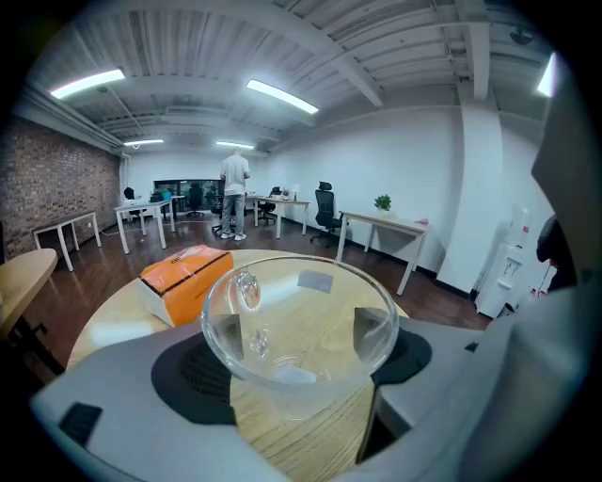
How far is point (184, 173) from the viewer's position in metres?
3.895

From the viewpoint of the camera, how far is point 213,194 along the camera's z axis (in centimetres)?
478.8

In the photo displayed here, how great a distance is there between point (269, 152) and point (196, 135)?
2.717 meters

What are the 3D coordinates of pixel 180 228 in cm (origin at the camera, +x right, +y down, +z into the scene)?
(-291.6, -28.7, 284.4)

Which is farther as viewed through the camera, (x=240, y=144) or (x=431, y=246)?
(x=240, y=144)

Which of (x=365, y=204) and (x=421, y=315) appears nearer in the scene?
(x=421, y=315)

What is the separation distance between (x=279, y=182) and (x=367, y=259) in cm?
372.6

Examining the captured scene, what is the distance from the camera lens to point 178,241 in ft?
6.985

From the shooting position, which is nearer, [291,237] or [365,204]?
[365,204]

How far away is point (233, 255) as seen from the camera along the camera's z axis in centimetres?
39.7

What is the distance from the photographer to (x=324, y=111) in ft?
8.565

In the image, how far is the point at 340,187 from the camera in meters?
2.820

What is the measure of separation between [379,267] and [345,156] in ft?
7.289

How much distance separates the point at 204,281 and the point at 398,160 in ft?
8.974

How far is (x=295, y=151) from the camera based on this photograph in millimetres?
3720

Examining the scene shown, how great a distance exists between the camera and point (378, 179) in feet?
7.147

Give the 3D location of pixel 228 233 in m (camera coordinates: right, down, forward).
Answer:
(-1.392, -0.119, 2.568)

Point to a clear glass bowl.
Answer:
(299, 320)
